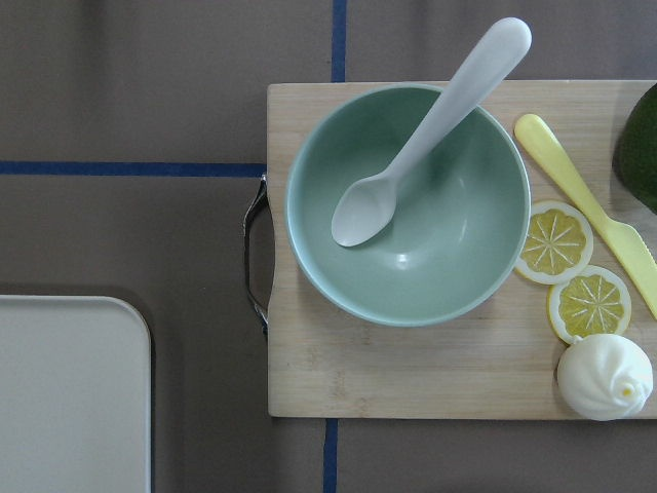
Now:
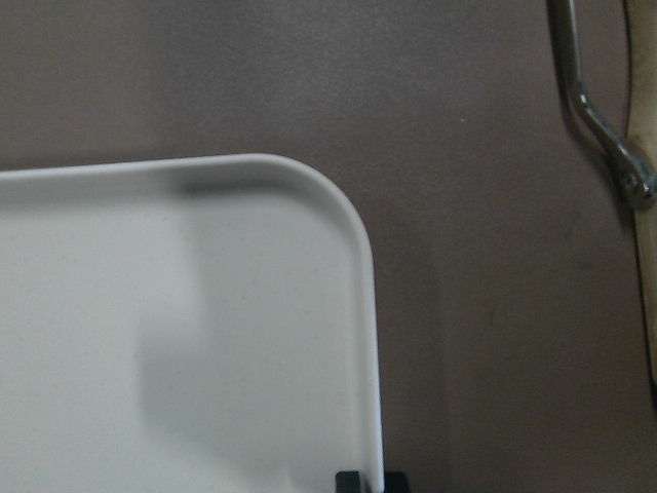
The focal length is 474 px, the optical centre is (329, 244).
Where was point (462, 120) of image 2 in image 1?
[202, 288]
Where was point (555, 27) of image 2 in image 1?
[244, 254]
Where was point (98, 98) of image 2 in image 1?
[52, 259]
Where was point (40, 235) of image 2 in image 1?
[22, 315]
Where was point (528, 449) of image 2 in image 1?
[215, 427]
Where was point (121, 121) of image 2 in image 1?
[61, 271]
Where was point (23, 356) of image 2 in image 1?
[10, 365]
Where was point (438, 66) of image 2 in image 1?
[195, 264]
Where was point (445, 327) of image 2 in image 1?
[187, 373]
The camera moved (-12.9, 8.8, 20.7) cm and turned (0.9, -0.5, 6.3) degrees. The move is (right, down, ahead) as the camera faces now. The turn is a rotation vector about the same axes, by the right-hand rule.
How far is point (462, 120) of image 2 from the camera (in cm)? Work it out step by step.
Match in image 1: (202, 288)
Lens distortion: small
Corrected for the turn = (202, 288) rotated by (-0.9, 0.5, -6.3) degrees = (212, 309)
Shift in x = 212 - 462 = -250 px
Pixels from centre = 212 - 329 = -117 px
Depth = (focal length * move right - pixels from centre * move ahead) / shift = (474 * (-12.9) - (-117) * 20.7) / (-250) = (-6114.6 - (-2421.9)) / (-250) = -3692.7 / (-250) = 14.8 cm
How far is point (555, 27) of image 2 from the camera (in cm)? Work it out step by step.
Match in image 1: (244, 254)
Lens distortion: small
Corrected for the turn = (244, 254) rotated by (-0.9, 0.5, -6.3) degrees = (250, 270)
Shift in x = 250 - 555 = -305 px
Pixels from centre = 250 - 329 = -79 px
Depth = (focal length * move right - pixels from centre * move ahead) / shift = (474 * (-12.9) - (-79) * 20.7) / (-305) = (-6114.6 - (-1635.3)) / (-305) = -4479.3 / (-305) = 14.7 cm
